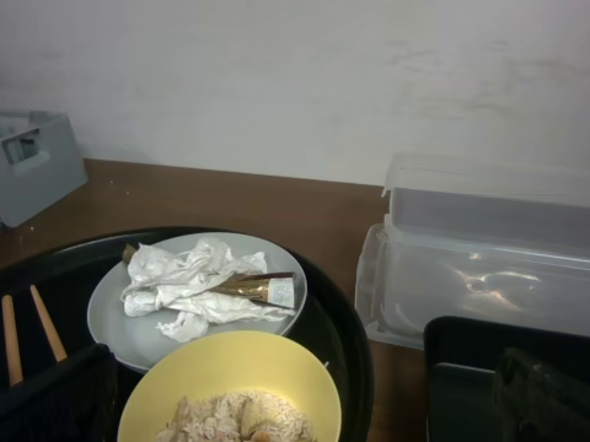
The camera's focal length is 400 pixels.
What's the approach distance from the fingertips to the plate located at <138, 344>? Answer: 0.180 metres
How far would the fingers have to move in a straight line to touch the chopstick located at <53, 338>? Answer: 0.316 metres
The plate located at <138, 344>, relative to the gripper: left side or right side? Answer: Left
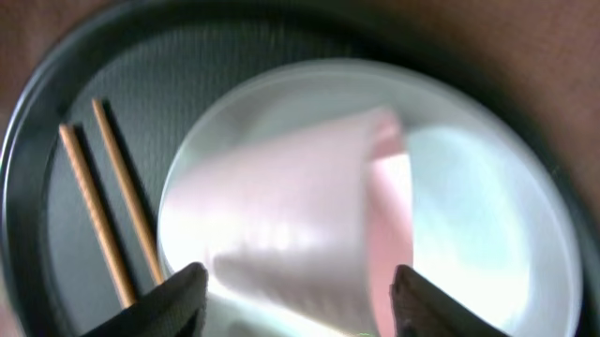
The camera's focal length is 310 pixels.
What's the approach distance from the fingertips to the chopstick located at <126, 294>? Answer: 0.081 metres
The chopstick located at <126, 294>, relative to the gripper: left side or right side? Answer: Left
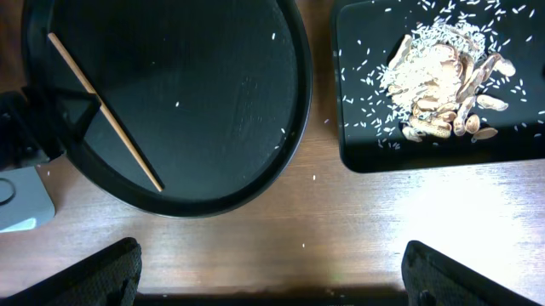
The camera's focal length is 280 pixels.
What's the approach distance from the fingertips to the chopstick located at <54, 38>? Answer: 0.304 metres
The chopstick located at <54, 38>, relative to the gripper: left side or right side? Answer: Left
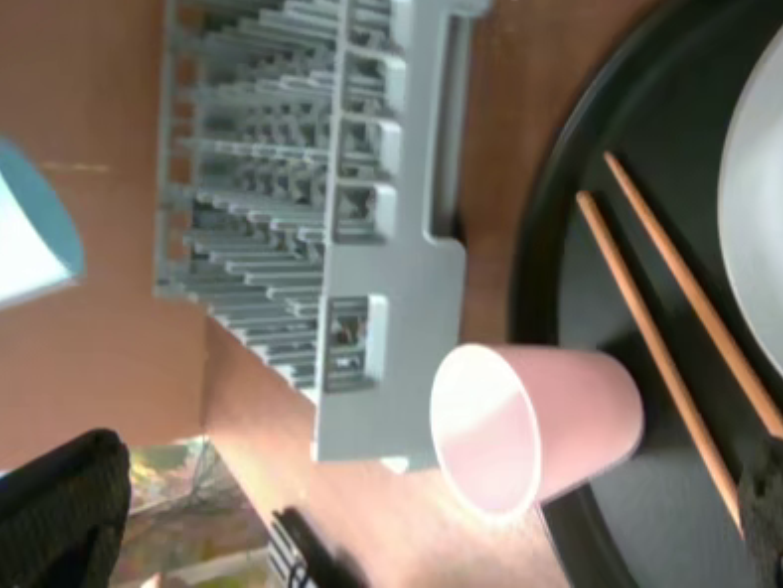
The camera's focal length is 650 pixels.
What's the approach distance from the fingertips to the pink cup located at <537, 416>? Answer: 0.140 metres
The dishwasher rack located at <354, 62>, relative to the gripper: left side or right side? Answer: Left
